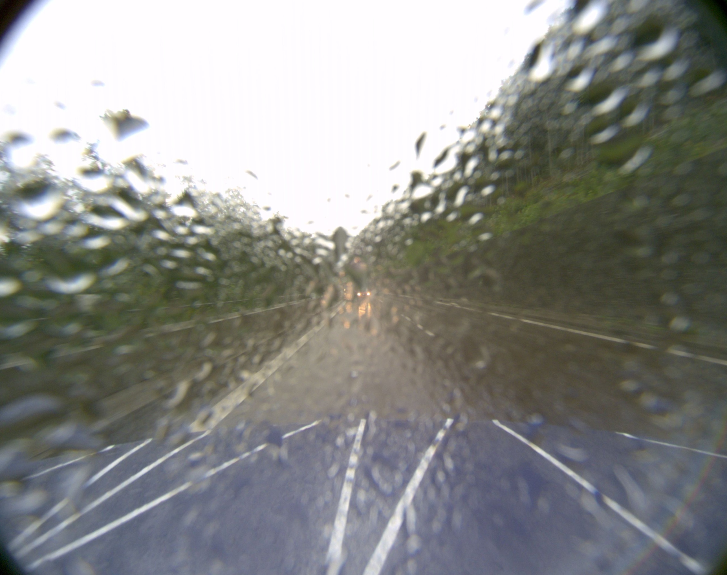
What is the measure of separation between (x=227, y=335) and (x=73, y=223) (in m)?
22.0

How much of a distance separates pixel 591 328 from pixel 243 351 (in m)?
10.4

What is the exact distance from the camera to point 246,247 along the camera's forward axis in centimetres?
2465

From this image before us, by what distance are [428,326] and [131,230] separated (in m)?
25.6

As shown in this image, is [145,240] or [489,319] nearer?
[489,319]

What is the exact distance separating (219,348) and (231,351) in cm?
39

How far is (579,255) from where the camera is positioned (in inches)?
392

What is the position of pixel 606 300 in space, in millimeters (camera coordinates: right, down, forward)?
(7834, 434, 8274)

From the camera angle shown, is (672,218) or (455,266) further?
(455,266)

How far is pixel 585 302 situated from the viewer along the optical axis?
9036 millimetres

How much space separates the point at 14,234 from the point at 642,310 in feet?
125

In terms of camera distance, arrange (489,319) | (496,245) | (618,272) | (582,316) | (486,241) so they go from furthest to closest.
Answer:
1. (486,241)
2. (496,245)
3. (489,319)
4. (582,316)
5. (618,272)

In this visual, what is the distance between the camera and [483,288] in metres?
17.2

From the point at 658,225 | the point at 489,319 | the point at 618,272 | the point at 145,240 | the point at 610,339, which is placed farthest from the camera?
the point at 145,240

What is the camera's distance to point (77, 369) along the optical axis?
3155mm

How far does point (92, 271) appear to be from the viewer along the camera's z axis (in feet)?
29.3

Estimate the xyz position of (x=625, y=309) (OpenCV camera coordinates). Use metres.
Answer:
(7.77, 0.65, 7.61)

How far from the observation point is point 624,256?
818 cm

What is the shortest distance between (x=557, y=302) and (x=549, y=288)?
2.95ft

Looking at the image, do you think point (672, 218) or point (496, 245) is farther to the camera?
point (496, 245)

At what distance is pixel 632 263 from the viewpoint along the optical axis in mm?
7827

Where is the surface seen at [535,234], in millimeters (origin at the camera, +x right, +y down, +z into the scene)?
(8908, -2764, 13368)

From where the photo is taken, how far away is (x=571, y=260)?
1025 centimetres
